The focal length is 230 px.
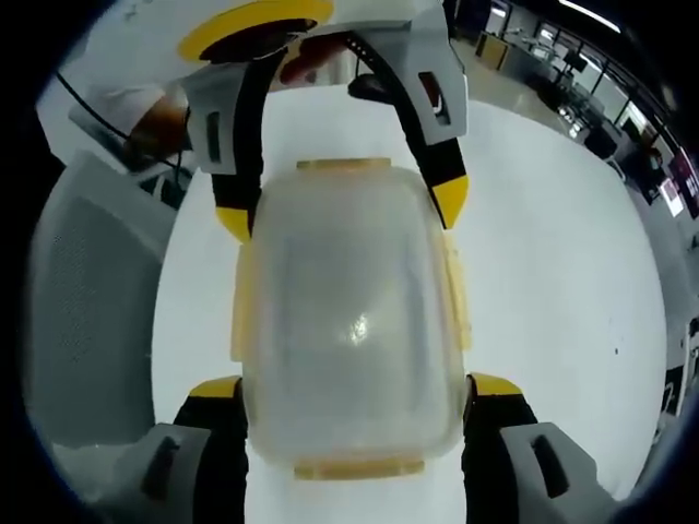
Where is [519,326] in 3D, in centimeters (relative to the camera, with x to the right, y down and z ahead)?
(15.9, 5.4, 17.4)

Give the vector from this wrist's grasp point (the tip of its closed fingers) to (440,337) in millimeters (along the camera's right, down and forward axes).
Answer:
(42, -14, 1)

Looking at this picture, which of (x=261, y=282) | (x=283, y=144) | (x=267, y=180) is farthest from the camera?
(x=283, y=144)

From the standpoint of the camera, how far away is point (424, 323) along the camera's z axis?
0.132m

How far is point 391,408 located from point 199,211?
265mm

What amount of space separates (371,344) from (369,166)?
0.415 ft

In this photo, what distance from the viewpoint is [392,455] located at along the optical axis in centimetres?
10.1

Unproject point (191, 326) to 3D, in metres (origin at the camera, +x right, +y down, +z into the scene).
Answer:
(-0.148, 0.053, 0.172)

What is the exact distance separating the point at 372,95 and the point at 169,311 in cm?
39.3

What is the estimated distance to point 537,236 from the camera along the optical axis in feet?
0.692

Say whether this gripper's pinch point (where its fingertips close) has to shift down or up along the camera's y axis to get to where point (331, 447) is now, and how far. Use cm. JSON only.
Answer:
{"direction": "down", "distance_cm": 4.6}

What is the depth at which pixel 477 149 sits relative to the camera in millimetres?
260

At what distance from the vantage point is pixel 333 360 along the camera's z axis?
0.126 metres

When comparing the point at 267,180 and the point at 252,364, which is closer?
the point at 252,364

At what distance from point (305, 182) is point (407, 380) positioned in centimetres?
14.5

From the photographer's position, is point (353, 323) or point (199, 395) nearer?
point (199, 395)

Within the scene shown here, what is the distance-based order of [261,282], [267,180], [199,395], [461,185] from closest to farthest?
[199,395] < [461,185] < [261,282] < [267,180]

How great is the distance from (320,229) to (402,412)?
12.3 centimetres

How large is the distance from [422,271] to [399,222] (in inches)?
1.42

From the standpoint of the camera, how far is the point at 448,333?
129 mm

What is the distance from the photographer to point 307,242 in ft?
0.471

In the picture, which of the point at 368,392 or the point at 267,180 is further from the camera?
the point at 267,180

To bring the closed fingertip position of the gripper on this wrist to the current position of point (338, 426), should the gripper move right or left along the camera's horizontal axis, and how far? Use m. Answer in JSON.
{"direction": "left", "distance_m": 0.020}

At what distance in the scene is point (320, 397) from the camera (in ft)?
0.385

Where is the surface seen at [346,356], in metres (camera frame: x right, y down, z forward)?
(-0.003, 0.050, 0.127)

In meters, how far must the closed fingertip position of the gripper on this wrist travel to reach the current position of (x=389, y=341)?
0.017

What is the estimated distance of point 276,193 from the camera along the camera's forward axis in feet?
0.476
